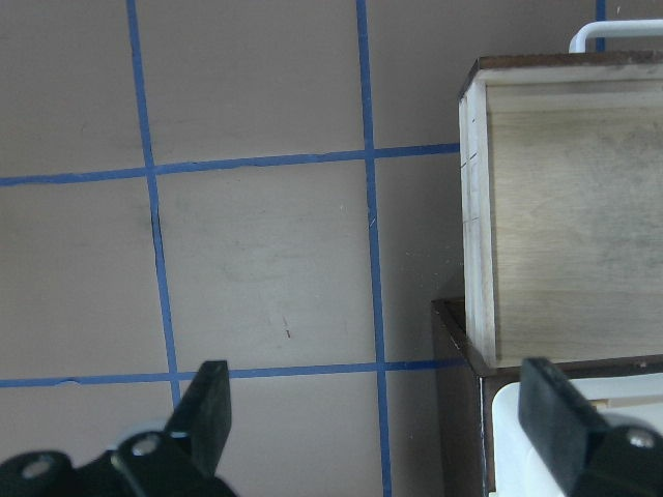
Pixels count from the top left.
Prompt: From the camera, how far is the handle? Measure in inches. Answer in a sentence.
Response: By my estimate, the handle is 14.4 in from the camera.

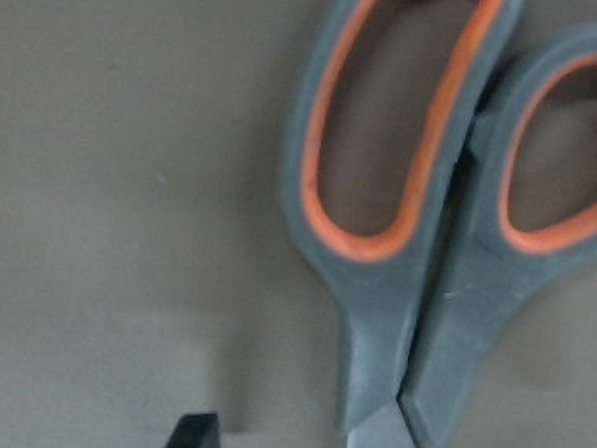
Prompt: From the camera, how far is the handle at (372, 273)? Measure in inches. Answer in a sentence.
Response: By my estimate, the handle at (372, 273) is 5.5 in from the camera.

